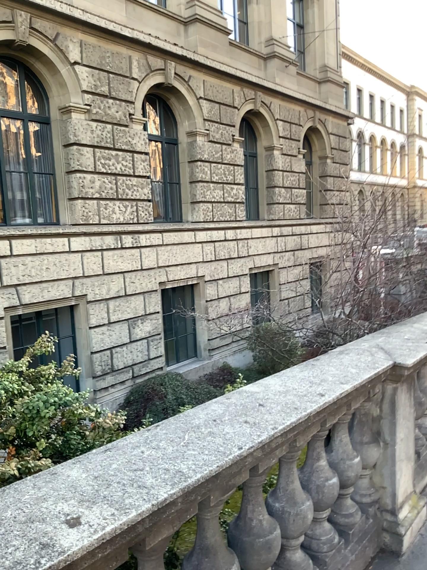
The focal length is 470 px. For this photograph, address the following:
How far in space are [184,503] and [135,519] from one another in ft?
1.05

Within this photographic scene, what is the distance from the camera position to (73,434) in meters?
2.05

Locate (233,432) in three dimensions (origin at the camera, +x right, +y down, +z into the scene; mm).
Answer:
(63, 463, 1423)

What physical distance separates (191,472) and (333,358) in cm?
133

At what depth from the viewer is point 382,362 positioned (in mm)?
2088

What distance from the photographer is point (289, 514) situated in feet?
6.15

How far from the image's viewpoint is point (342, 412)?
7.23 ft

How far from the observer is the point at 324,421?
2.09m

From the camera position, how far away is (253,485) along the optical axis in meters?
1.68

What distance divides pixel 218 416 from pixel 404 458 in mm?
1522

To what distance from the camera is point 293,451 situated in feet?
6.18

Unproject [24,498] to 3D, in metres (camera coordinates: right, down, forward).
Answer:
(-0.42, 0.49, 1.04)

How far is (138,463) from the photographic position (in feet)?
3.96

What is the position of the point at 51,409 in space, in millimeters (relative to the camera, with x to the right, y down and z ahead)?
(-666, 540, 1941)

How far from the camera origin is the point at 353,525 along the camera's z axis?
2.31m
